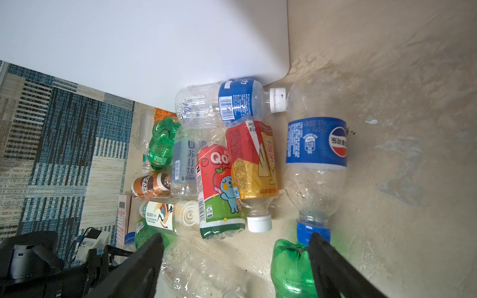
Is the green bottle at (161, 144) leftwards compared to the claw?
yes
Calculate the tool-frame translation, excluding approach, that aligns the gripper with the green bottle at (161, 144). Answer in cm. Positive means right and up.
[-15.5, -6.8]
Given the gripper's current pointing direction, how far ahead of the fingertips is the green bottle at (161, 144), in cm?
26.3
